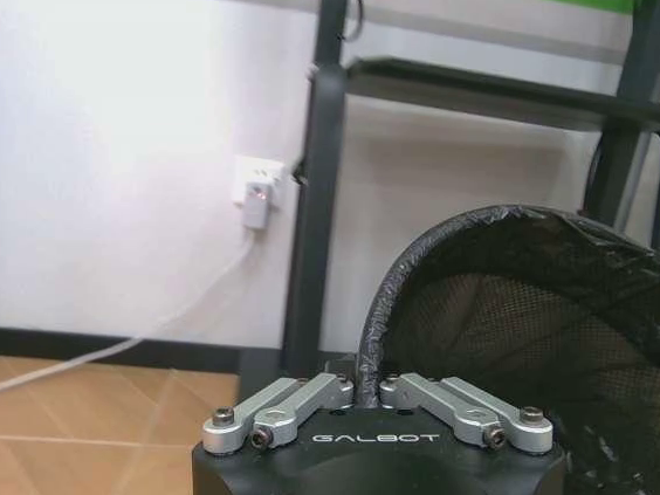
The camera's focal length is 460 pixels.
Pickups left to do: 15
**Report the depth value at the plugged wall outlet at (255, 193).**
82.6 cm

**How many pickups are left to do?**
There are 15 pickups left to do.

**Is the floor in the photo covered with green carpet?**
No, it's tan tile.

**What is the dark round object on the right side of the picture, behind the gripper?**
A mesh bin with a black liner

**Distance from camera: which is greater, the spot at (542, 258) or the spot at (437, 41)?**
the spot at (437, 41)

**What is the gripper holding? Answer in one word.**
Nothing

